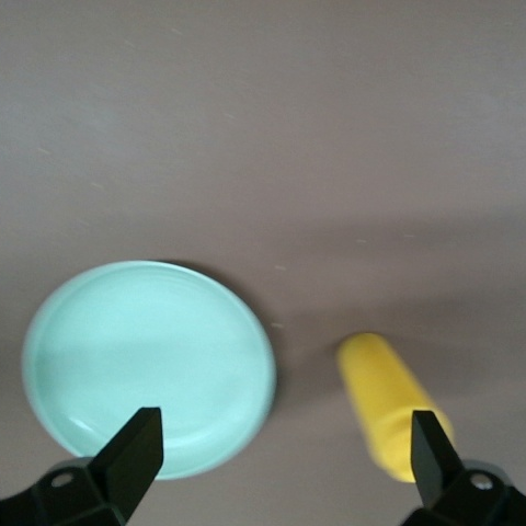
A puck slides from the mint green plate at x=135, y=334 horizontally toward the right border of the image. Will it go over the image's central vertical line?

yes

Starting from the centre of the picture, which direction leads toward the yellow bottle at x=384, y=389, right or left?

right

